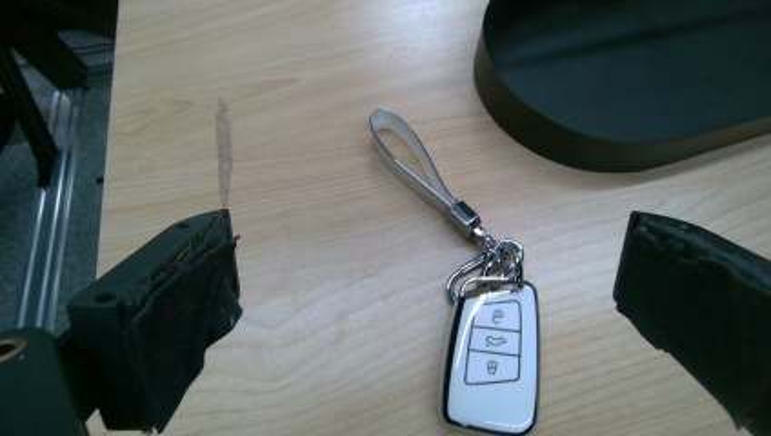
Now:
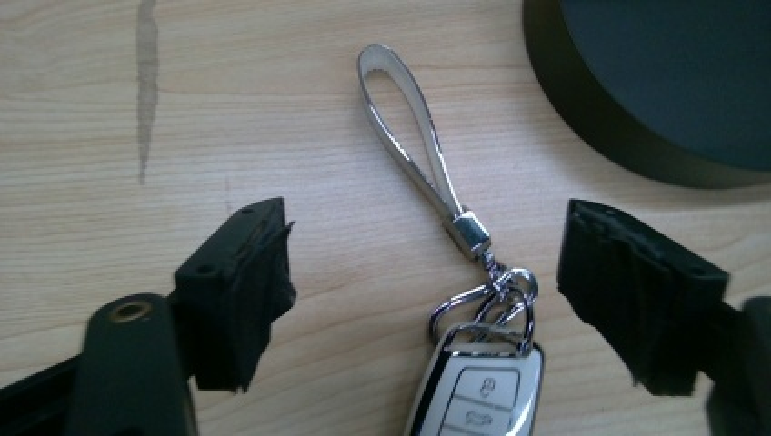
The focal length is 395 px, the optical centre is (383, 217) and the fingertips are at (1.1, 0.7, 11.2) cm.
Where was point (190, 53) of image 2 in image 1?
[252, 136]
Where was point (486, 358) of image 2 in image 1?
[491, 296]
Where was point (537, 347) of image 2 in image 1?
[529, 284]
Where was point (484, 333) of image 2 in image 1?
[488, 284]
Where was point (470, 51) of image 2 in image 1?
[444, 110]
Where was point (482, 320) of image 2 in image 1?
[486, 275]
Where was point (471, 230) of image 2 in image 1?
[465, 211]
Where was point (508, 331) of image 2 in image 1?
[505, 278]
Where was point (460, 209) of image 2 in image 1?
[455, 201]
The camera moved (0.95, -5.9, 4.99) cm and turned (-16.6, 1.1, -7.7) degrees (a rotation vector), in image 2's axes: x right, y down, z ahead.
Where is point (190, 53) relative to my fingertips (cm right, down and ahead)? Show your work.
In image 1: (252, 136)
Lens distortion: small
With the camera's turn undone = (252, 136) rotated by (16.6, -1.1, 7.7) degrees = (249, -16)
Disparity in y = -16 − 53 = -69 px
Pixels from centre = -16 − 217 = -233 px
Depth = (focal length × move down − pixels from centre × move ahead) / disparity = (395 × (-5.9) − (-233) × 4.99) / (-69) = (-2330.5 − (-1162.67)) / (-69) = -1167.83 / (-69) = 16.9 cm
Right of the camera = (x − centre x) × depth / focal length = (190 − 383) × 16.9 / 395 = -8.3 cm
Down from the camera = (y − centre y) × depth / focal length = (53 − 217) × 16.9 / 395 = -7.0 cm
From the fingertips = (right, down, depth) − fingertips = (-8.3, -7.0, 16.9) − (1.1, 0.7, 11.2) = (-9.4, -7.7, 5.7) cm
Would the fingertips close on that exact spot? no
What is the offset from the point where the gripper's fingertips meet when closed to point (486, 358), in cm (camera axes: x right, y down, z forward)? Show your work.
In image 1: (491, 296)
Lens distortion: small
With the camera's turn undone = (491, 296) rotated by (16.6, -1.1, 7.7) degrees = (477, 194)
Disparity in y = 194 − 358 = -164 px
Pixels from centre = 194 − 217 = -23 px
Depth = (focal length × move down − pixels from centre × move ahead) / disparity = (395 × (-5.9) − (-23) × 4.99) / (-164) = (-2330.5 − (-114.77)) / (-164) = -2215.73 / (-164) = 13.5 cm
Right of the camera = (x − centre x) × depth / focal length = (486 − 383) × 13.5 / 395 = 3.5 cm
Down from the camera = (y − centre y) × depth / focal length = (358 − 217) × 13.5 / 395 = 4.8 cm
From the fingertips = (right, down, depth) − fingertips = (3.5, 4.8, 13.5) − (1.1, 0.7, 11.2) = (2.4, 4.1, 2.3) cm
Would the fingertips close on that exact spot? no
